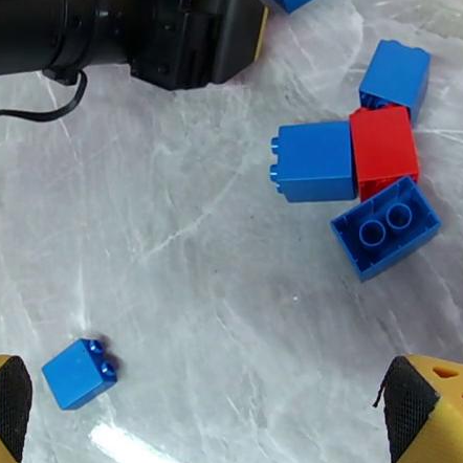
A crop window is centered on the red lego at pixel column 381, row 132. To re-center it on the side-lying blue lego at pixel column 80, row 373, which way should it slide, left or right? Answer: left
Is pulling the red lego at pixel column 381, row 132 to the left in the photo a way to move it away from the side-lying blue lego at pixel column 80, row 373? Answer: no
